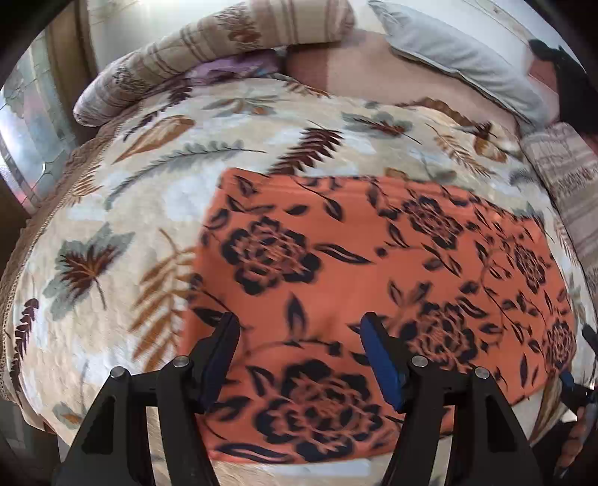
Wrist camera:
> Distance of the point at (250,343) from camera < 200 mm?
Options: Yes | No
Yes
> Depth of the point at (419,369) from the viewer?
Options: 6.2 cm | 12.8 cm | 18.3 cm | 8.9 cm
6.2 cm
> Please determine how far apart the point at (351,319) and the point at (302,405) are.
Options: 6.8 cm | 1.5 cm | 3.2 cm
6.8 cm
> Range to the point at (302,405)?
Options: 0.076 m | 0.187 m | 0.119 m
0.119 m
